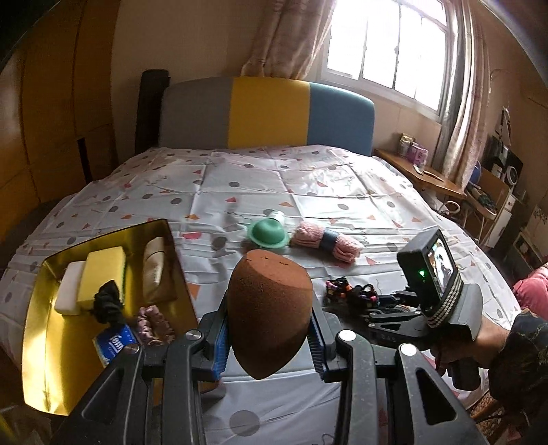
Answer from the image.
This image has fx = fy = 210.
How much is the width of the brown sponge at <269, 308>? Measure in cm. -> 3.8 centimeters
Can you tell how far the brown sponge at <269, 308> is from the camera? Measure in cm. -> 8.4 centimeters
